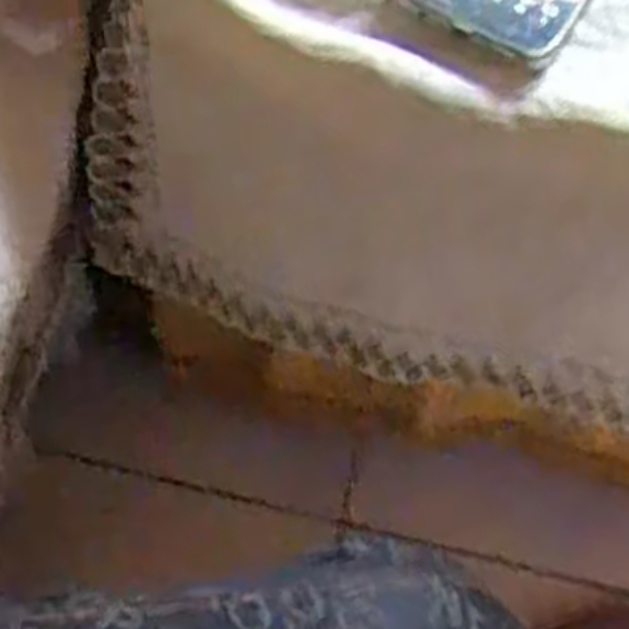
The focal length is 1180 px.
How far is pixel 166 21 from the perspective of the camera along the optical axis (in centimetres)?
54.1

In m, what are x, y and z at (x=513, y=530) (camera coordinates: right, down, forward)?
(0.137, 0.150, 0.825)

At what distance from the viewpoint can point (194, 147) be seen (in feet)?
1.967

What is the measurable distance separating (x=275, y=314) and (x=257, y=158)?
83 mm

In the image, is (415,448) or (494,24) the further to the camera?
(415,448)

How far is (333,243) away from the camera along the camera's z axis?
60.8 cm

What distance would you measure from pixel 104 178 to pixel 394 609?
1.076 feet

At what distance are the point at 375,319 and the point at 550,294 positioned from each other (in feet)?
0.293

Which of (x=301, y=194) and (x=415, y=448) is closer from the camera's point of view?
(x=301, y=194)

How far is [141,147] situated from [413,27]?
159 millimetres

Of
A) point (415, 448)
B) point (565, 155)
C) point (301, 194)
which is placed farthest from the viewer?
point (415, 448)

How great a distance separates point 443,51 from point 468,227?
88 millimetres

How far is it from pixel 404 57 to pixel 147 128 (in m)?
0.144

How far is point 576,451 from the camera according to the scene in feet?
2.492

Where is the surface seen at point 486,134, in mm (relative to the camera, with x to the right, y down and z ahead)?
(77, -81, 541)

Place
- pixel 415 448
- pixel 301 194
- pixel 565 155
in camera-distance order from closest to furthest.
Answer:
pixel 565 155, pixel 301 194, pixel 415 448

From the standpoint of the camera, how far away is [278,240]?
24.42 inches

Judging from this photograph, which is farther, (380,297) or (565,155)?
(380,297)

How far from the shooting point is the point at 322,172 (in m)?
0.585

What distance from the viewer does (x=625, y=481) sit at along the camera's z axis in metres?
0.763

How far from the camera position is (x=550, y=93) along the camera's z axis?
53.2 cm

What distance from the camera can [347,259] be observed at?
24.05 inches

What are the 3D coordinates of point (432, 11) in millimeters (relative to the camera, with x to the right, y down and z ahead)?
(53, -138, 542)
